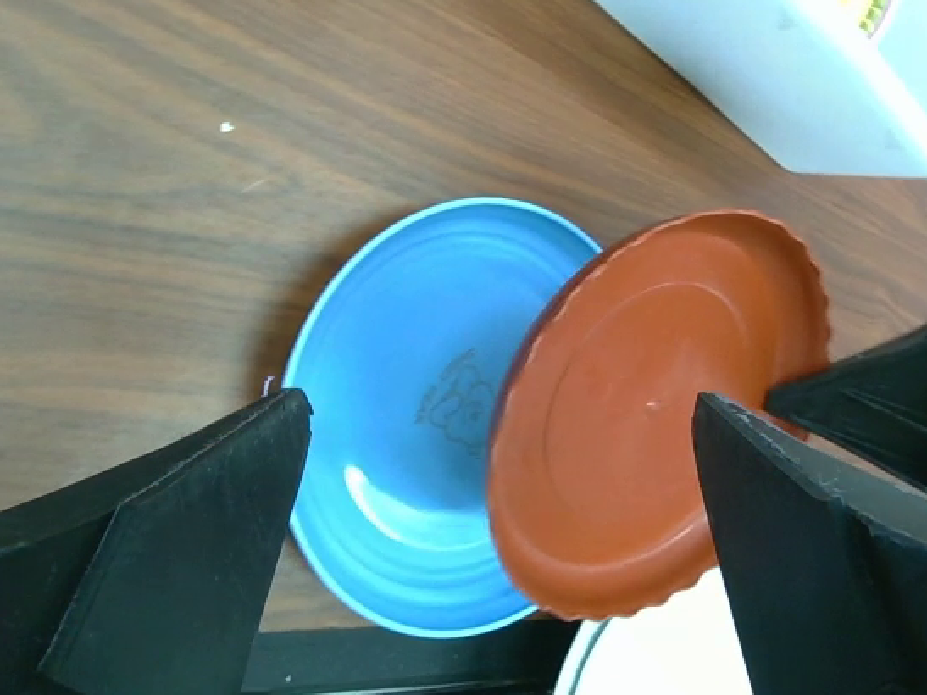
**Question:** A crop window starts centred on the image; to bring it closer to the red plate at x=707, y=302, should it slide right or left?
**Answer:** Right

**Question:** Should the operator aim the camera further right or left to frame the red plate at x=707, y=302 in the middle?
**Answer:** Right

